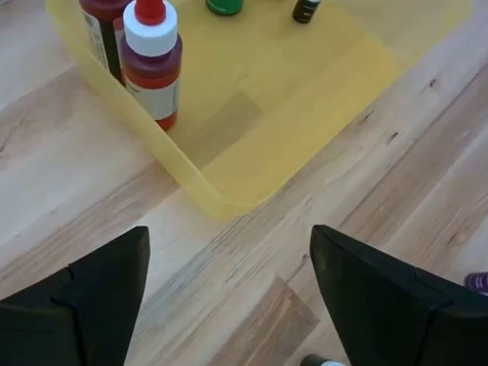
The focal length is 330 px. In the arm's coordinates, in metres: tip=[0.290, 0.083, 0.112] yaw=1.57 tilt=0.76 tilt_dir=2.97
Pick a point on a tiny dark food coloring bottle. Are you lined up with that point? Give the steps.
Tiny dark food coloring bottle: pixel (306, 11)
Where the gripper would land, going straight down: (189, 283)
Gap right in the picture ≈ 0.097 m
Gap up in the picture ≈ 0.231 m
Picture right, in the arm's axes = (cos(yaw), sin(yaw)) = (cos(1.57), sin(1.57)) = (0.001, 1.000)
Picture up, in the arm's axes = (-sin(yaw), cos(yaw)) = (-1.000, 0.001)
Move = gap right × picture right + gap up × picture up = 0.097 × (0.001, 1.000) + 0.231 × (-1.000, 0.001) = (-0.231, 0.097) m
Target = tip + move = (0.290, 0.083) + (-0.231, 0.097) = (0.059, 0.180) m
Distance to move = √((-0.231)² + 0.097²) = 0.251 m
Lined up (within 0.02 m)? 0.251 ≥ 0.02, so no
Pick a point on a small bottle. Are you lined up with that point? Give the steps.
Small bottle: pixel (151, 43)
Where the gripper would land, going straight down: (189, 283)
Gap right in the picture ≈ -0.032 m
Gap up in the picture ≈ 0.101 m
Picture right, in the arm's axes = (cos(yaw), sin(yaw)) = (cos(1.57), sin(1.57)) = (0.001, 1.000)
Picture up, in the arm's axes = (-sin(yaw), cos(yaw)) = (-1.000, 0.001)
Move = gap right × picture right + gap up × picture up = -0.032 × (0.001, 1.000) + 0.101 × (-1.000, 0.001) = (-0.101, -0.032) m
Target = tip + move = (0.290, 0.083) + (-0.101, -0.032) = (0.189, 0.051) m
Distance to move = √((-0.101)² + (-0.032)²) = 0.106 m
Lined up (within 0.02 m)? 0.106 ≥ 0.02, so no
